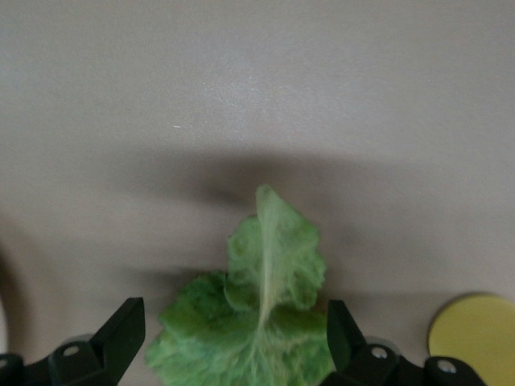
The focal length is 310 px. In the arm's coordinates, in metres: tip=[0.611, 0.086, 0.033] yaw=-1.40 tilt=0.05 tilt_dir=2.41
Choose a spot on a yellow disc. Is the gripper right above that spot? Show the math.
Yellow disc: at (471, 330)
Where the gripper would land: (242, 288)
Offset right in the picture ~ 0.144 m
Offset up in the picture ~ -0.034 m
Picture right, in the arm's axes = (cos(yaw), sin(yaw)) = (cos(-1.40), sin(-1.40)) = (0.170, -0.985)
Picture up, in the arm's axes = (-sin(yaw), cos(yaw)) = (0.985, 0.170)
Move = offset right * picture right + offset up * picture up = 0.144 * (0.170, -0.985) + (-0.034) * (0.985, 0.170) = (-0.009, -0.148) m
Target = tip + move = (0.611, 0.086) + (-0.009, -0.148) = (0.602, -0.062) m
Length of the move = sqrt((-0.009)**2 + (-0.148)**2) = 0.148 m
Lined up (within 0.02 m)? 0.148 >= 0.02, so no
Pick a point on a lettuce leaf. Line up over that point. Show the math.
Lettuce leaf: at (257, 322)
Where the gripper would land: (242, 288)
Offset right in the picture ~ 0.010 m
Offset up in the picture ~ -0.021 m
Picture right, in the arm's axes = (cos(yaw), sin(yaw)) = (cos(-1.40), sin(-1.40)) = (0.170, -0.985)
Picture up, in the arm's axes = (-sin(yaw), cos(yaw)) = (0.985, 0.170)
Move = offset right * picture right + offset up * picture up = 0.010 * (0.170, -0.985) + (-0.021) * (0.985, 0.170) = (-0.019, -0.013) m
Target = tip + move = (0.611, 0.086) + (-0.019, -0.013) = (0.592, 0.073) m
Length of the move = sqrt((-0.019)**2 + (-0.013)**2) = 0.023 m
Lined up to begin with (within 0.02 m)? 0.023 >= 0.02, so no
